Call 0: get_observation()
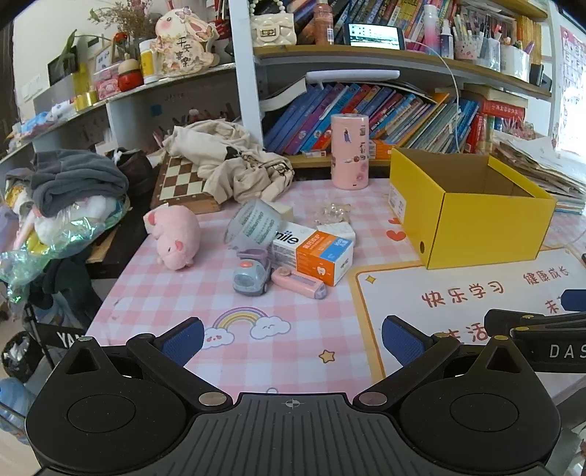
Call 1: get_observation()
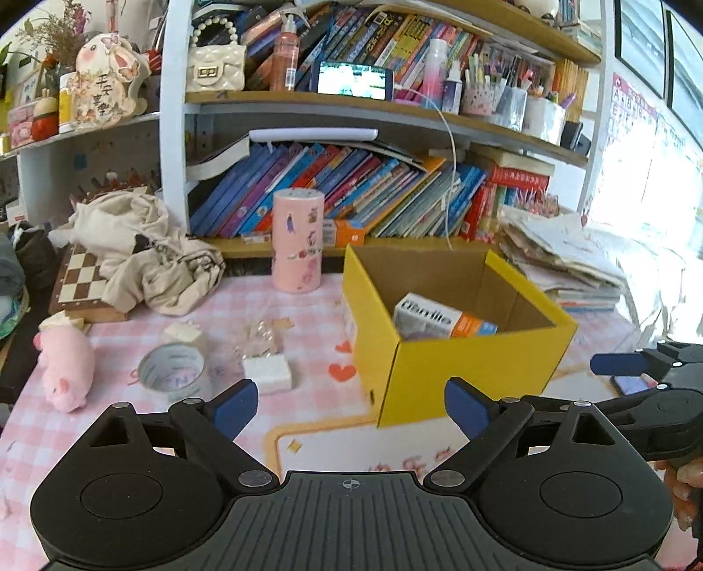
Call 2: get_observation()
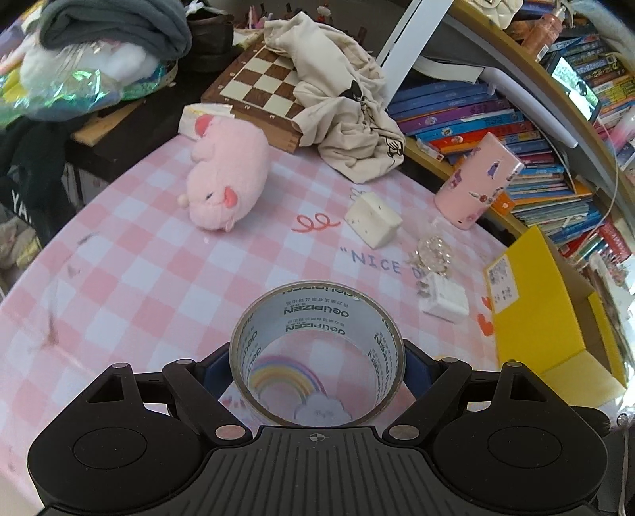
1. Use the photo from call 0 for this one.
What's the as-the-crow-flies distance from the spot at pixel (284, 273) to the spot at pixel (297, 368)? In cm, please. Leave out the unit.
12.8
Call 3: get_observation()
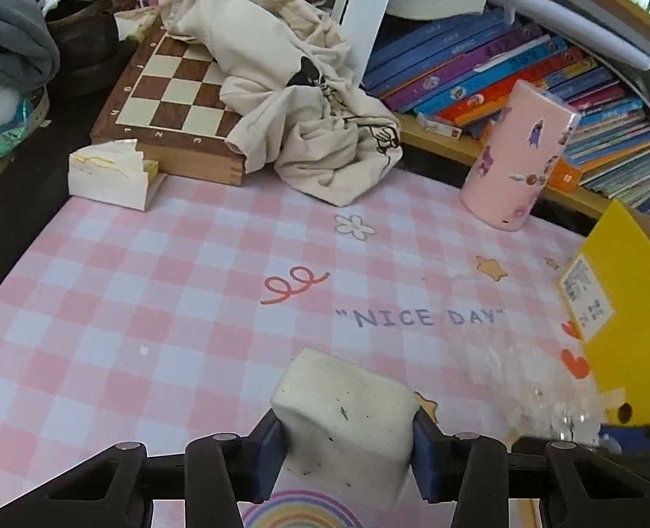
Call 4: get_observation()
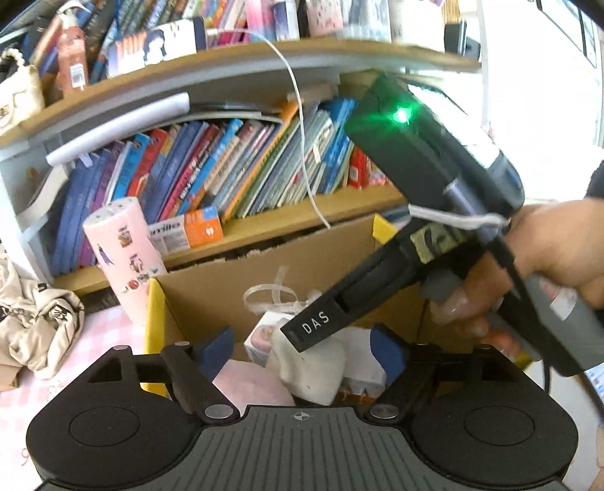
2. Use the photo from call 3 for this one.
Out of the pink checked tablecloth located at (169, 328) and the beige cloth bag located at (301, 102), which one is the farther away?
beige cloth bag
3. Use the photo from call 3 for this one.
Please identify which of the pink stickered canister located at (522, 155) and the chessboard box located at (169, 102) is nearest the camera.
chessboard box
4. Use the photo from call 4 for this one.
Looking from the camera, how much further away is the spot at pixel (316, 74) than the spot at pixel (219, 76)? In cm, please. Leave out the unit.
12.4
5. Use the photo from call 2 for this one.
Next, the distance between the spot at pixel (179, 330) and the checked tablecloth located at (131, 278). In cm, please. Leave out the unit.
5.8
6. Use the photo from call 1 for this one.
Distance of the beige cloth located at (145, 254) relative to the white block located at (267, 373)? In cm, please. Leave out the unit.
28.0
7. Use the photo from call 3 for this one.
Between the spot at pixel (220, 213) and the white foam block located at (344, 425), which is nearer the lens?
white foam block located at (344, 425)
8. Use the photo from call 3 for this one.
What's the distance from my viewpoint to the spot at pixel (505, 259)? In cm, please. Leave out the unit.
43.7
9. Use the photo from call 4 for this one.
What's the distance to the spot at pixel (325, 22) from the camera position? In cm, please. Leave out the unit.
31.3
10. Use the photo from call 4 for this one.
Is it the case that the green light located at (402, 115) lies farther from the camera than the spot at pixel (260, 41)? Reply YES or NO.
NO.
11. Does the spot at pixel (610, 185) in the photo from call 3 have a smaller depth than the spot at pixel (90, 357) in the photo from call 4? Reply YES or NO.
NO.
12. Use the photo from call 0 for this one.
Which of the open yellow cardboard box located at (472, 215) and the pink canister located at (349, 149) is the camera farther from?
pink canister
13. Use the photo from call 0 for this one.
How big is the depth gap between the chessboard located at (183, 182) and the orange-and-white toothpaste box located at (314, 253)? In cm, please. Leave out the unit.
19.1
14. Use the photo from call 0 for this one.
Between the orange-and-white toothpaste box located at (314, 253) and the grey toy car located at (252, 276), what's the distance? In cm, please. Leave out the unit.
8.1
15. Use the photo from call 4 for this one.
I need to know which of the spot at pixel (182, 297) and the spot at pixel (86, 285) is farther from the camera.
spot at pixel (86, 285)
